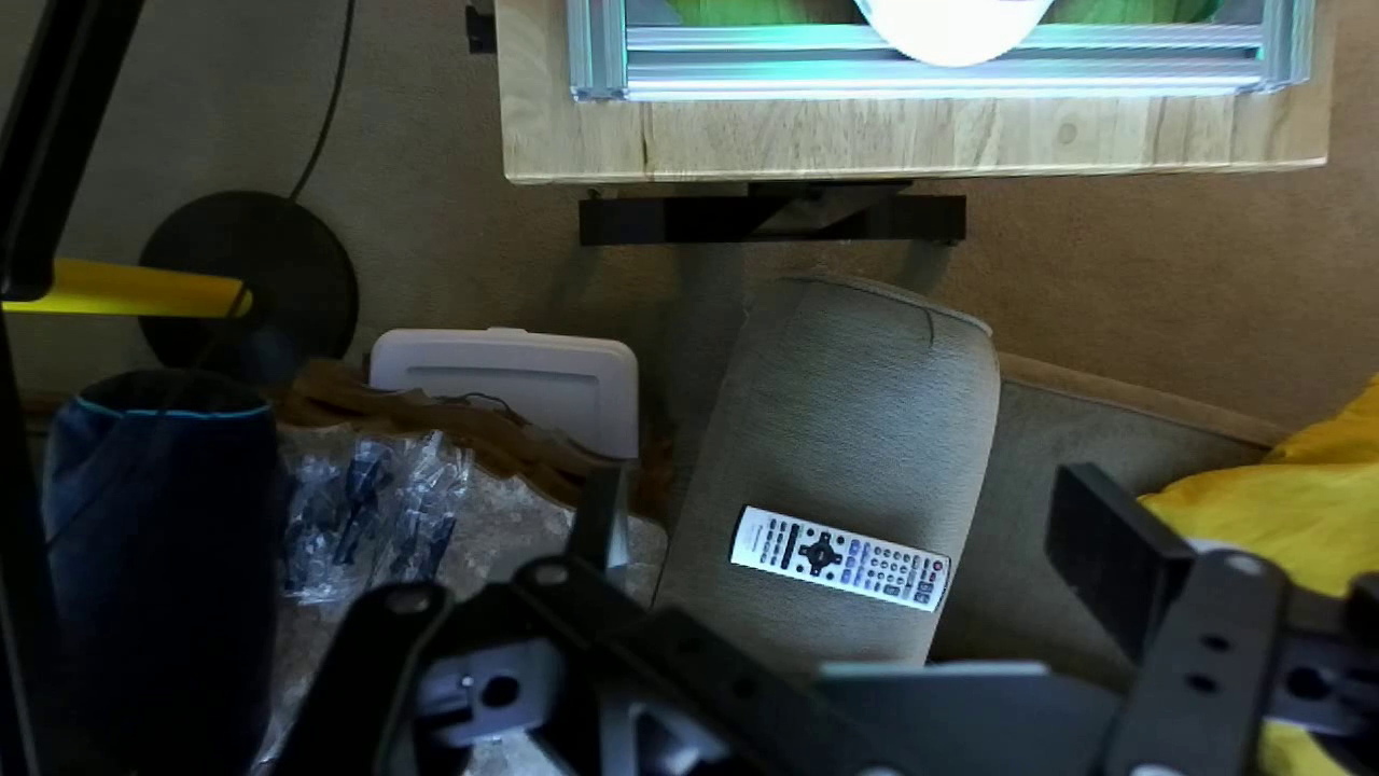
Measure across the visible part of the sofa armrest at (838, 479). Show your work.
True span ≈ 25.9 cm
Edges: (705, 436), (968, 521)
Span in pixels = √((968 - 705)² + (521 - 436)²) = 276 px
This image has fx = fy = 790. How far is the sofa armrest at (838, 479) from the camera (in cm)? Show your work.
Depth = focal length · true span / span in pixels = 790 · 25.9 / 276 = 74.1 cm
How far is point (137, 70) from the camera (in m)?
1.359
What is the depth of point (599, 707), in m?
0.098
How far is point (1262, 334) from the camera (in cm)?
146.4
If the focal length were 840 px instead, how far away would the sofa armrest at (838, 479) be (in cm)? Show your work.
Depth = focal length · true span / span in pixels = 840 · 25.9 / 276 = 78.8 cm
